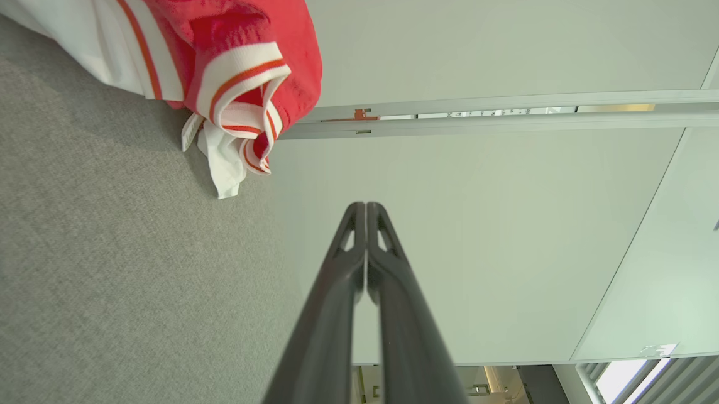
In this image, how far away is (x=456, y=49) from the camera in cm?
60.8

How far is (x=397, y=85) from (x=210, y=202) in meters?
0.512

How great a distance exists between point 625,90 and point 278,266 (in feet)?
2.549

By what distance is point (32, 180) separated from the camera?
0.126 metres

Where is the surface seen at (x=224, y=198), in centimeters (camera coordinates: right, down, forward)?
(-12.5, -0.4, 28.1)

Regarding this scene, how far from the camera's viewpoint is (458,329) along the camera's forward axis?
1.075m

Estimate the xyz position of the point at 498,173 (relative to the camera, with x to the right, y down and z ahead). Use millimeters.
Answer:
(345, -72, 756)

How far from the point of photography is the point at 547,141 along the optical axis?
706 mm

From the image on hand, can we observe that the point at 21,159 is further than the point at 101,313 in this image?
No

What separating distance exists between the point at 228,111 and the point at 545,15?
2.119ft

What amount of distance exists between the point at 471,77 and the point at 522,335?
2.989 feet

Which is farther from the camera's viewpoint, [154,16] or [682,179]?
[682,179]

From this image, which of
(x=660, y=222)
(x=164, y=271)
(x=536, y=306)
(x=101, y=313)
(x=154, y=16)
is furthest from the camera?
(x=536, y=306)

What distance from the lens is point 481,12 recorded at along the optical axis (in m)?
0.567

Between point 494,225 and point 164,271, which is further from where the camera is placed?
point 494,225

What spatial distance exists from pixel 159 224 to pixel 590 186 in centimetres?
91.7

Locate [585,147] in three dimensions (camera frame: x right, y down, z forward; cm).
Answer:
(53.3, -12.9, 71.1)

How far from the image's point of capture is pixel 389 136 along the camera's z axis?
71.7 centimetres

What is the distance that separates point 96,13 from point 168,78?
4.1 centimetres

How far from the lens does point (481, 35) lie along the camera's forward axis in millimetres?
590

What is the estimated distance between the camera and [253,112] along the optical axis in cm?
19.4

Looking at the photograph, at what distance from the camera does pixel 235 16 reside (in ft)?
0.407

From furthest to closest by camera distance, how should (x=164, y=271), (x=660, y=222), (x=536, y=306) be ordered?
(x=536, y=306) > (x=660, y=222) > (x=164, y=271)
